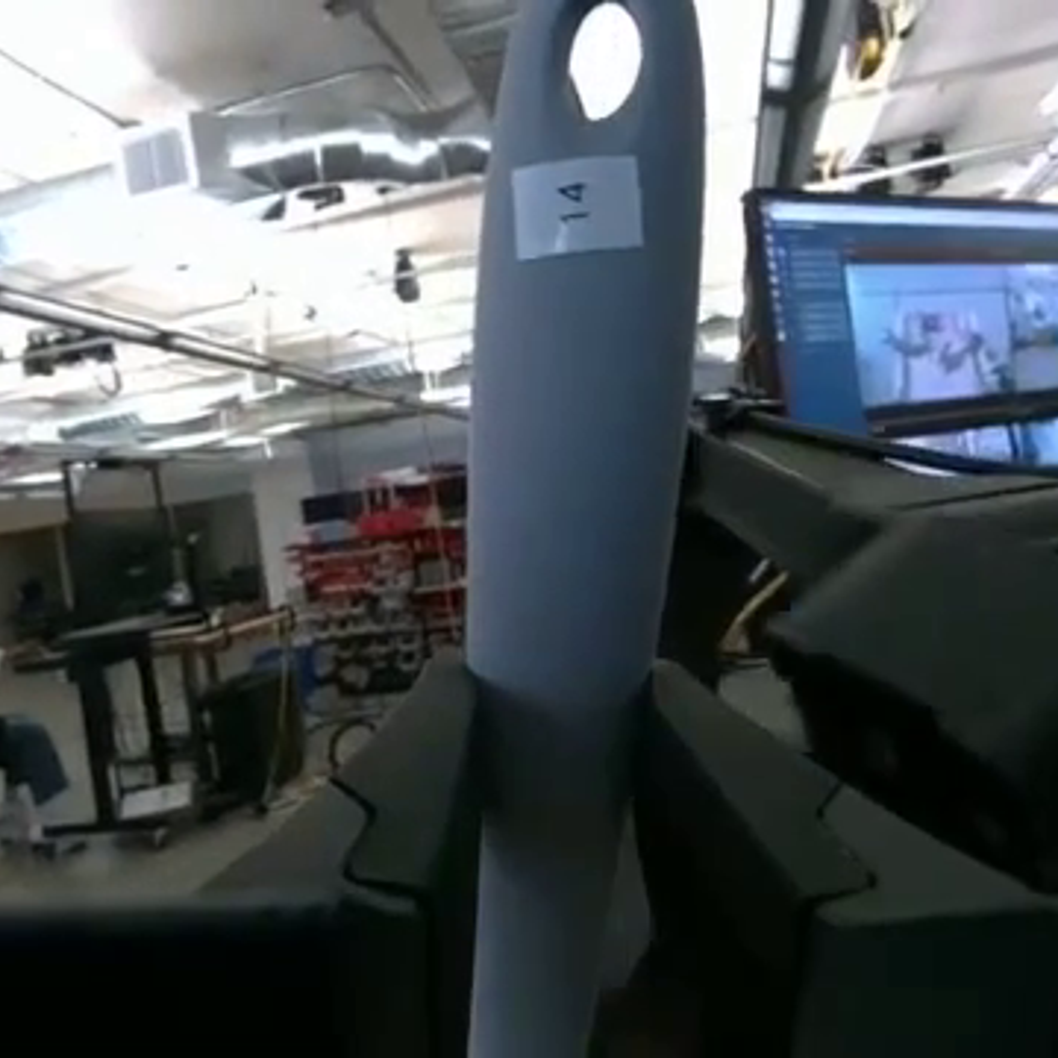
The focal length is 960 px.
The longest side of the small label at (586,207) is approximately 1.1 cm.
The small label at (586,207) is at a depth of 8.3 cm.
